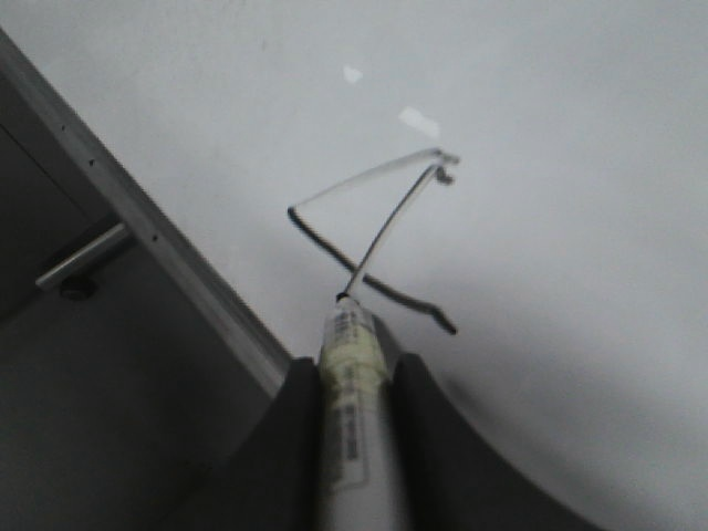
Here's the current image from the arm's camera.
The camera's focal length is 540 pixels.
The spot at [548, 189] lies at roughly 14.8 cm from the camera.
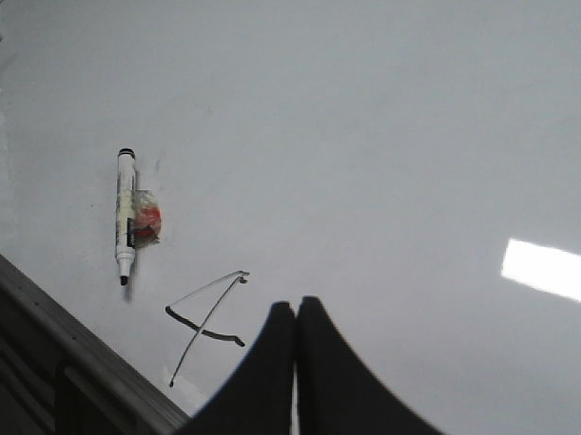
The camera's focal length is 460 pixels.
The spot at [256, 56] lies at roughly 47.5 cm from the camera.
